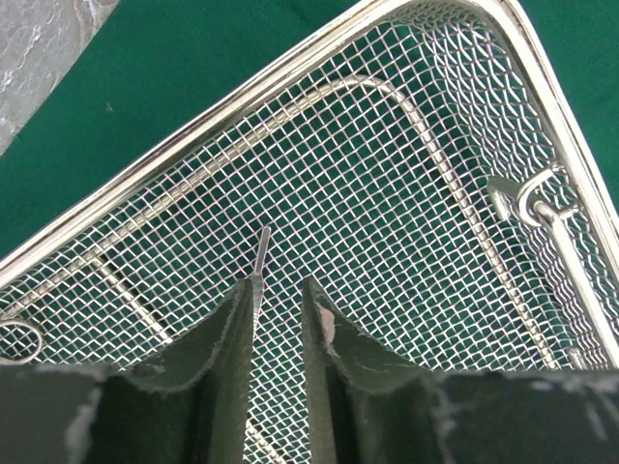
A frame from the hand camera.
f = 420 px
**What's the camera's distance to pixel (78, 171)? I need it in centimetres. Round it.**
I'd estimate 17 cm.

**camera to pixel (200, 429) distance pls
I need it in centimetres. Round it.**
Roughly 7 cm.

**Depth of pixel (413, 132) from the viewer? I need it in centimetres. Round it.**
Pixel (413, 132) sits about 18 cm away.

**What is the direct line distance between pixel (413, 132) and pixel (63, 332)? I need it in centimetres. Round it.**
Straight line: 19 cm.

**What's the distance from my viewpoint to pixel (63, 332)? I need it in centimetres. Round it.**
Estimated at 19 cm.

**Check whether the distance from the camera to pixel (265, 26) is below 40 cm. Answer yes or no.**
Yes.

